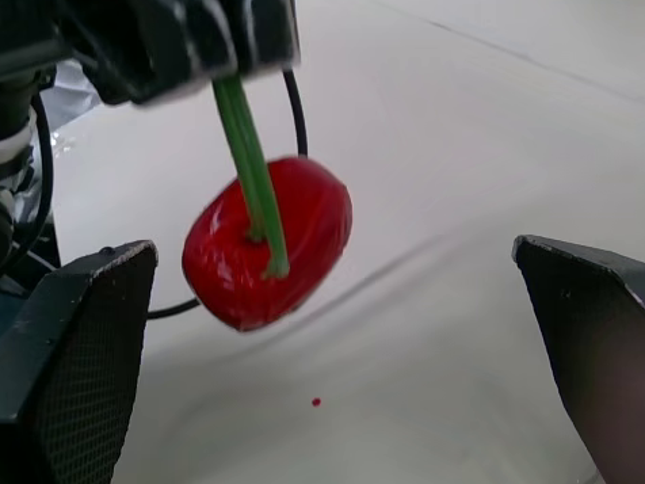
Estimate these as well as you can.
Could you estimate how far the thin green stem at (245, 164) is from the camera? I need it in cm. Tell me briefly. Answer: In camera coordinates, the thin green stem at (245, 164) has a depth of 8.2 cm.
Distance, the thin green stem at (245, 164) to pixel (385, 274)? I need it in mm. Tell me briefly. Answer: As the crow flies, the thin green stem at (245, 164) to pixel (385, 274) is 237 mm.
